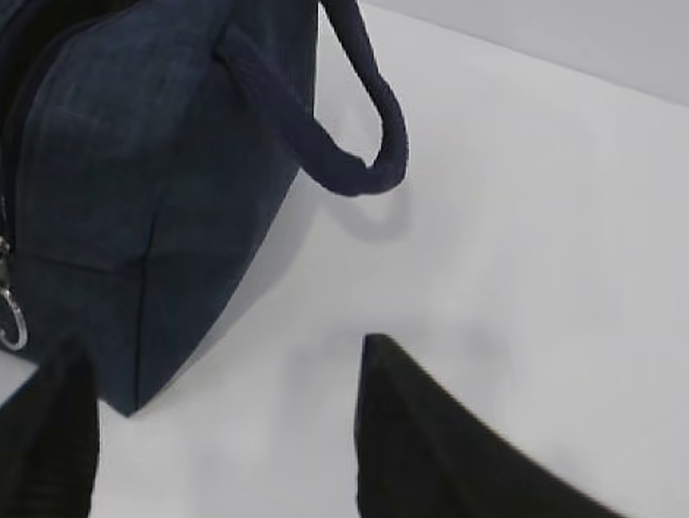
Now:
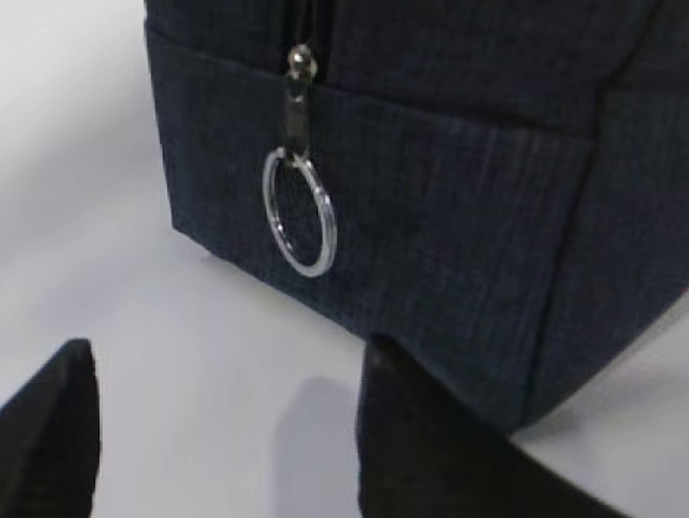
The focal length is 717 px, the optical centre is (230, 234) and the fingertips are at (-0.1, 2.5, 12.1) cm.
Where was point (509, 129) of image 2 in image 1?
[107, 276]
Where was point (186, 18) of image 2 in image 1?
out of view
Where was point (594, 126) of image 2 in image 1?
[143, 274]
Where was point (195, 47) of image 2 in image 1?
out of view
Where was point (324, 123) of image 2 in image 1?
[16, 270]
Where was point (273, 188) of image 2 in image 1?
out of view
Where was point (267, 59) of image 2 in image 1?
out of view
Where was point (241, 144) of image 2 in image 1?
out of view
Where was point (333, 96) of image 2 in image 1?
[20, 258]
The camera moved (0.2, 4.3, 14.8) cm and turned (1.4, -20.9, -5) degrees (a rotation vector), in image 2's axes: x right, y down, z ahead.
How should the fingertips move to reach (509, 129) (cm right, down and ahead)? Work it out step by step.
Same point in image 1: (107, 276)
Lens distortion: small
With the camera's turn undone = (107, 276) rotated by (-1.4, 20.9, 5) degrees = (367, 295)
Disparity in y = 295 − 129 = 166 px
Pixels from centre = 295 − 234 = 61 px
Depth = (focal length × move down − pixels from centre × move ahead) / disparity = (717 × 4.3 − 61 × 14.8) / 166 = (3083.1 − 902.8) / 166 = 2180.3 / 166 = 13.1 cm
Right of the camera = (x − centre x) × depth / focal length = (509 − 230) × 13.1 / 717 = 5.1 cm
Down from the camera = (y − centre y) × depth / focal length = (129 − 234) × 13.1 / 717 = -1.9 cm
Offset = (right, down, depth) − fingertips = (5.1, -1.9, 13.1) − (-0.1, 2.5, 12.1) = (5.2, -4.4, 1.0) cm
Would closing now pinch that exact spot? no
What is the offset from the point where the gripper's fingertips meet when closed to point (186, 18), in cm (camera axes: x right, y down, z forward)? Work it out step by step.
Same point in image 1: out of view, so can't triangulate
Depth ≈ 16.3 cm
Right of the camera = (x − centre x) × depth / focal length = (186 − 230) × 16.3 / 717 = -1.0 cm
Down from the camera = (y − centre y) × depth / focal length = (18 − 234) × 16.3 / 717 = -4.9 cm
Offset = (right, down, depth) − fingertips = (-1.0, -4.9, 16.3) − (-0.1, 2.5, 12.1) = (-0.9, -7.4, 4.2) cm
Would closing now pinch that exact spot? no
